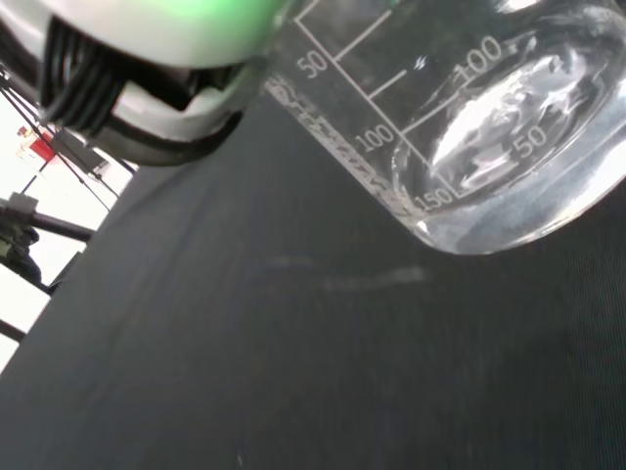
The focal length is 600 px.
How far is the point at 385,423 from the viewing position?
188 mm

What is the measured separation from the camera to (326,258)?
0.917 feet

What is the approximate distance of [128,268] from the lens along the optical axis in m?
0.498

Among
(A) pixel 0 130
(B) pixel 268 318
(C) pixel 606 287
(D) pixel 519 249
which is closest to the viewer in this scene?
(C) pixel 606 287

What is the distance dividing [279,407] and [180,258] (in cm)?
21.6

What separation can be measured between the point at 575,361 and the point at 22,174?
5534 mm

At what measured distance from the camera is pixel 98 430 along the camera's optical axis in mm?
332

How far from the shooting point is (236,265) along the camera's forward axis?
348 millimetres

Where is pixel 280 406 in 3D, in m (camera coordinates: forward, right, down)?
(0.231, -0.014, 0.066)

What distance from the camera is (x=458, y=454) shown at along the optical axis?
0.535 ft

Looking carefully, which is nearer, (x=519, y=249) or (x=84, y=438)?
(x=519, y=249)

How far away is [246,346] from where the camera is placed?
0.279 m

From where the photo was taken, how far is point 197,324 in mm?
333

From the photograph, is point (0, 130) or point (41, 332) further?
point (0, 130)

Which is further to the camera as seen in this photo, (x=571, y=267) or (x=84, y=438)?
(x=84, y=438)

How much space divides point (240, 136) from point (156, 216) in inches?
4.24

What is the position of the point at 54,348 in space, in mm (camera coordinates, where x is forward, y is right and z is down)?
(496, -215, 92)

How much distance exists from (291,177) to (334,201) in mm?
71

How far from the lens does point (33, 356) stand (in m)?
0.520

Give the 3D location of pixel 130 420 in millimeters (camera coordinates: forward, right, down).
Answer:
(312, -96, 96)

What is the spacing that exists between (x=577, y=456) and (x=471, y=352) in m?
0.046

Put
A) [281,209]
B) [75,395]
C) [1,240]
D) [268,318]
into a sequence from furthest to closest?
[1,240]
[75,395]
[281,209]
[268,318]

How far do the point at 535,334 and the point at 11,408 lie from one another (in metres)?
0.434
